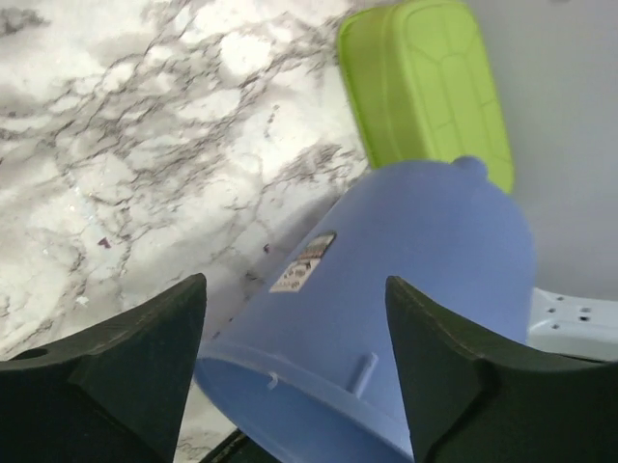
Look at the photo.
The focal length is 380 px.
the label distance from fingertips (inches): 4.9
fingertip distance (the blue container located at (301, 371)) (inches): 2.7
